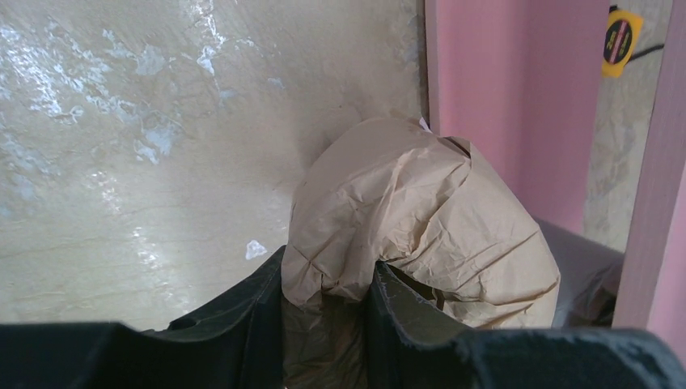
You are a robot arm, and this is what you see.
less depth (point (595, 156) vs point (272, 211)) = point (272, 211)
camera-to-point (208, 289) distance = 284mm
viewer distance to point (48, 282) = 241mm
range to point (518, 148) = 324mm
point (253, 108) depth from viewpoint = 256mm
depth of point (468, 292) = 115mm
